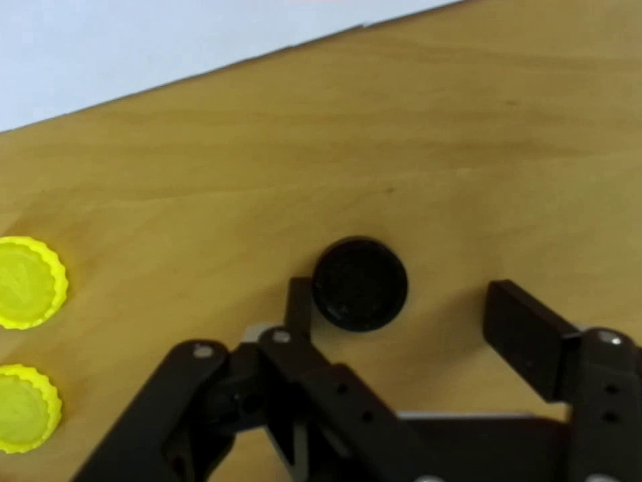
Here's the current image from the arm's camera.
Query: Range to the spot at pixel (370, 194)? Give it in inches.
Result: Seen from the camera, the spot at pixel (370, 194) lies at a depth of 6.3 in.
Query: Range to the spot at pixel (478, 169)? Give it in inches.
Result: Seen from the camera, the spot at pixel (478, 169) lies at a depth of 6.2 in.
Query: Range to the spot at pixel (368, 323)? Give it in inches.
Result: Seen from the camera, the spot at pixel (368, 323) lies at a depth of 6.3 in.
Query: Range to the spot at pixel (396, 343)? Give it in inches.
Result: Seen from the camera, the spot at pixel (396, 343) lies at a depth of 6.7 in.
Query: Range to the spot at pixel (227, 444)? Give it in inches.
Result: Seen from the camera, the spot at pixel (227, 444) lies at a depth of 4.6 in.
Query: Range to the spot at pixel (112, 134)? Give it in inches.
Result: Seen from the camera, the spot at pixel (112, 134) lies at a depth of 6.3 in.
